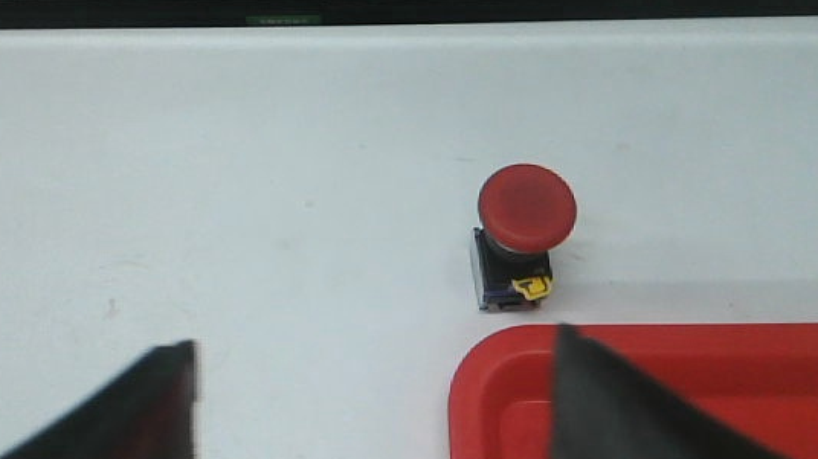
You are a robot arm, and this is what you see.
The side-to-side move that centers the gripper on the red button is 6.3 centimeters right.
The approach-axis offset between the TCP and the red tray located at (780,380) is 16.1 centimeters.
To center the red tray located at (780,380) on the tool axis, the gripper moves 16.6 centimeters right and 9.4 centimeters down.
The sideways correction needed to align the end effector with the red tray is 16.6 centimeters right.
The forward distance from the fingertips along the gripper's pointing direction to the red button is 16.8 centimeters.
